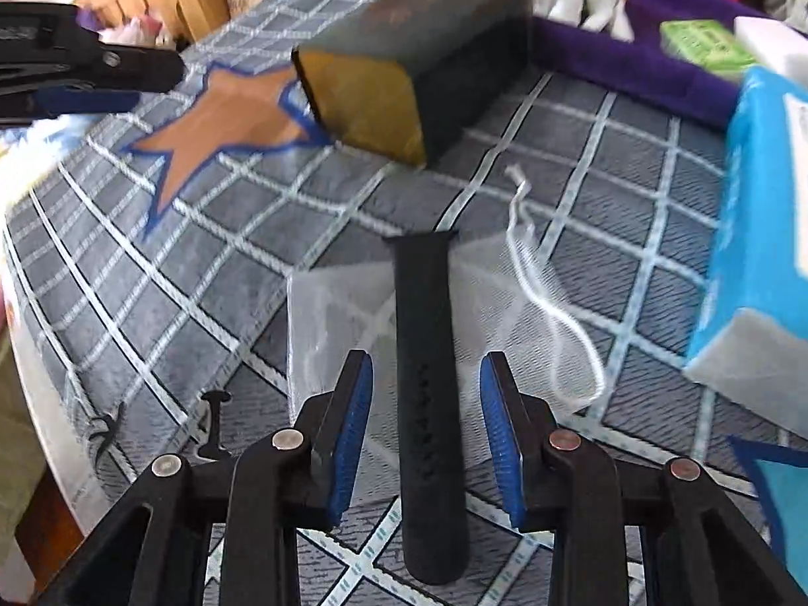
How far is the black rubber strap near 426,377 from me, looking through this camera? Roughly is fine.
139 mm.
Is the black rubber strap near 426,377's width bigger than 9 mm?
Yes.
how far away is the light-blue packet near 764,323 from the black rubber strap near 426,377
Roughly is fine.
111 mm.
